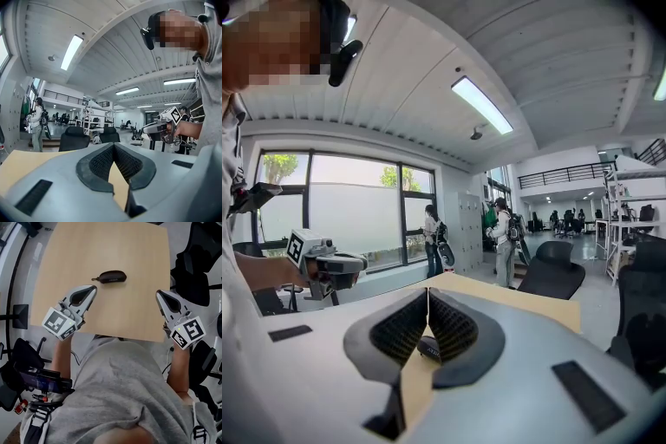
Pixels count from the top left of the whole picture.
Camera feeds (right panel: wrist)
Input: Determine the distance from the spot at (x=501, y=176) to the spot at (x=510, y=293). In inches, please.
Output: approximately 209.6 in
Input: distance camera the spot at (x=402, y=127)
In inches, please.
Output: approximately 73.8 in
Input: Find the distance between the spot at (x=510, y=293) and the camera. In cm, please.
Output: approximately 71.7 cm
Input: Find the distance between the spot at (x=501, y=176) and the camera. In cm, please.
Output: approximately 509.7 cm
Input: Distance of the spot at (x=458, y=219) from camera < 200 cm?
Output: nope
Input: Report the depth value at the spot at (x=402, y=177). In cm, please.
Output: approximately 266.2 cm
